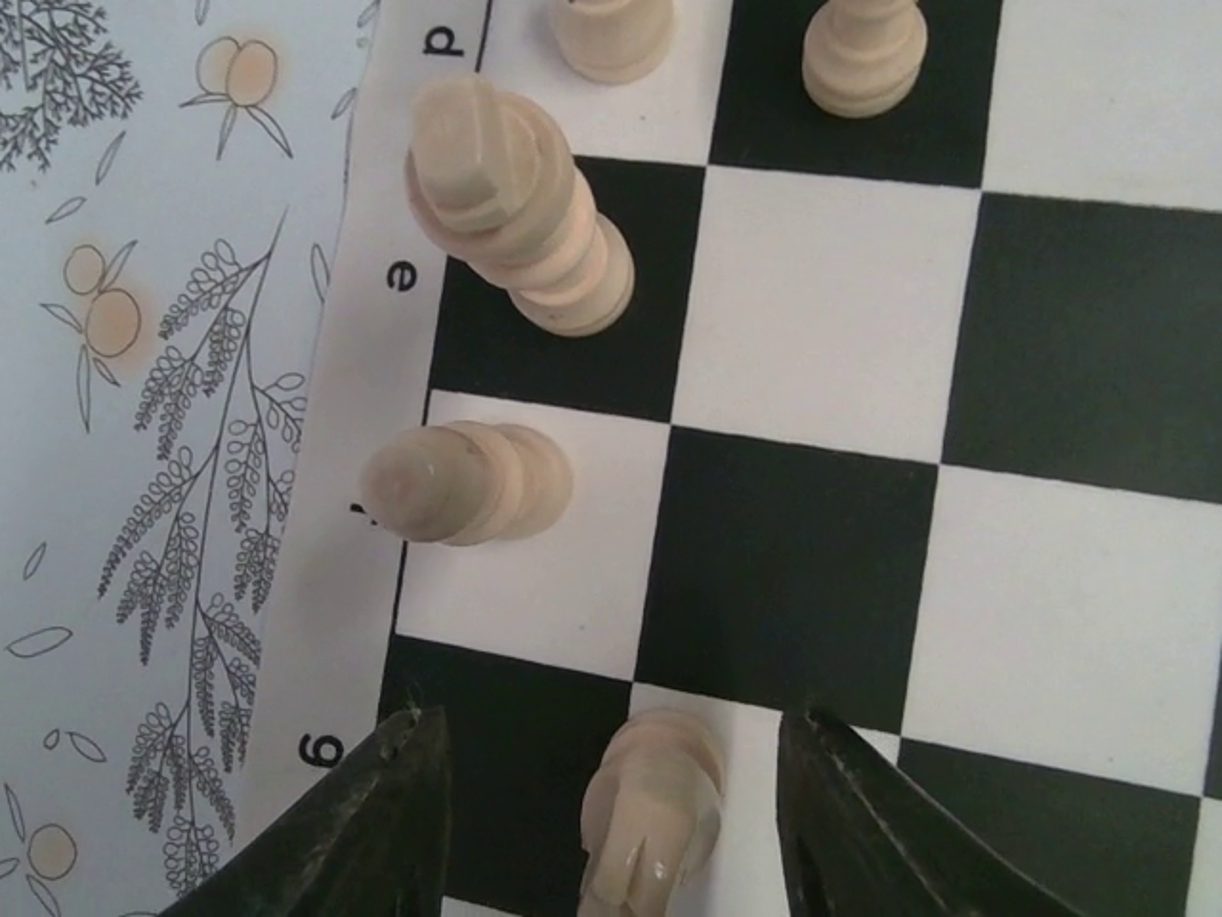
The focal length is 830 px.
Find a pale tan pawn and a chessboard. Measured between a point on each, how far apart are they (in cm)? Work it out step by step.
Pale tan pawn: pixel (852, 56), depth ≈ 10.6 cm
Chessboard: pixel (970, 421), depth ≈ 11.1 cm
Gap across the image ≈ 5.0 cm
Depth gap = 11.1 - 10.6 = 0.5 cm
Total distance = √(gap across the image² + depth gap²) = √(5.0² + 0.5²) = 5.0 cm
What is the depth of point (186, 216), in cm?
13.6
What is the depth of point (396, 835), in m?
0.076
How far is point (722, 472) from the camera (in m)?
0.117
